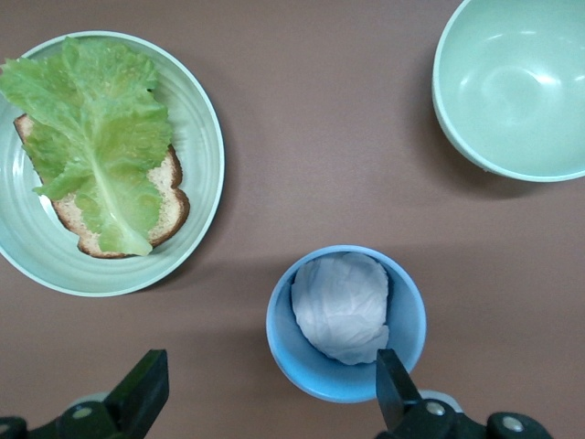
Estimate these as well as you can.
[INFO] the whitish-filled cup lateral position vs fingertips: 27 mm right.
[INFO] the plate @ [37, 244] range from camera: 278 mm.
[INFO] hand-frame displacement to the green bowl @ [508, 69]: 165 mm right / 166 mm up / 105 mm forward.
[INFO] EE-frame vertical error the plate @ [37, 244]: 35 mm up.
[INFO] range to the whitish-filled cup: 197 mm.
[INFO] sideways offset of the plate @ [37, 244] from fingertips: 194 mm left.
